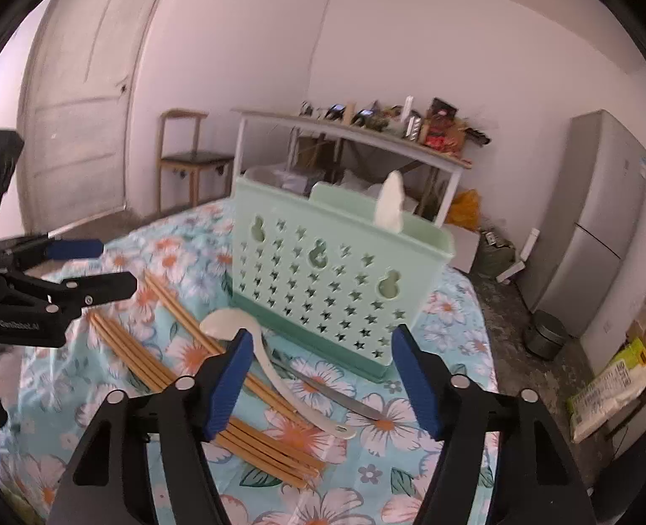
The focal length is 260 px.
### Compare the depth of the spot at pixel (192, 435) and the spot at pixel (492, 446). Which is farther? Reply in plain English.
The spot at pixel (492, 446) is further away.

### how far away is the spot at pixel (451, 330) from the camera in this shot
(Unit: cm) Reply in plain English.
I'd estimate 29.4 centimeters.

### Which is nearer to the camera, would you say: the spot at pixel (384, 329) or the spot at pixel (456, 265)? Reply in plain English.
The spot at pixel (384, 329) is the nearer one.

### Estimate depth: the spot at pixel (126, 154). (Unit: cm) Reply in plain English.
I'd say 124.2 centimeters.

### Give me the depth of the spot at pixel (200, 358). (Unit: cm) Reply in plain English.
Roughly 19.0 centimeters.

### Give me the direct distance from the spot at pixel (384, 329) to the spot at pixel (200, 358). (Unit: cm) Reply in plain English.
Around 15.6 centimeters, point to point.

